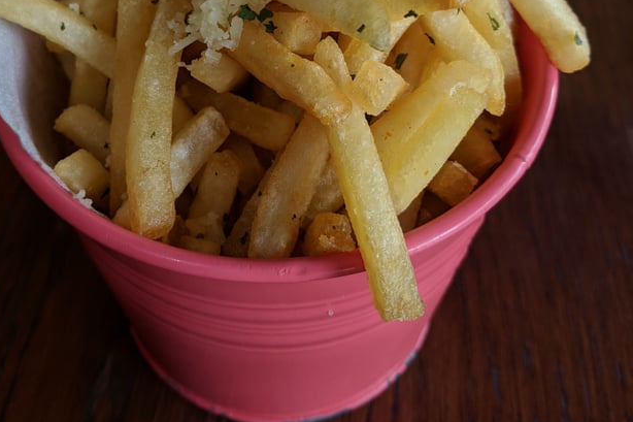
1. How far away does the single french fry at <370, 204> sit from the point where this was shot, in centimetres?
19.9 cm.
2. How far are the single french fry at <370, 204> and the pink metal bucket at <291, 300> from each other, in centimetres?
2.6 cm.
